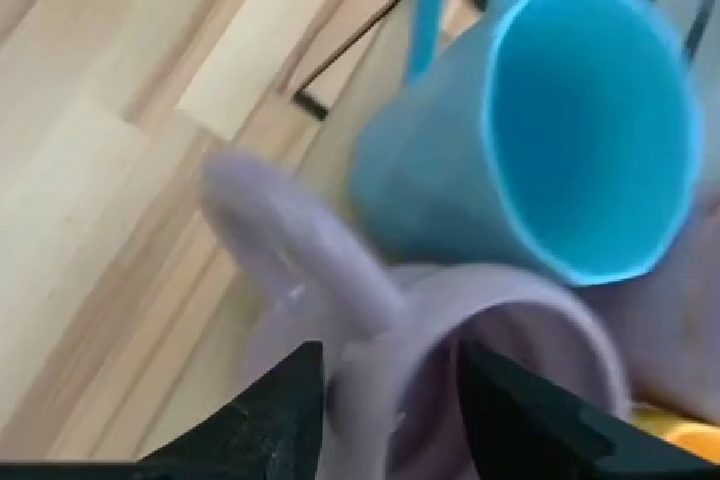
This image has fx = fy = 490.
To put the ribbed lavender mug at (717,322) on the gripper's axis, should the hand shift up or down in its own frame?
down

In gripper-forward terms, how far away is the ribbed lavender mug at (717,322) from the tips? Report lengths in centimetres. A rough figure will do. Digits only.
6

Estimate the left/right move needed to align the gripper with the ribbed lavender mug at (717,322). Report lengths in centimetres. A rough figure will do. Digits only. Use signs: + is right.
12

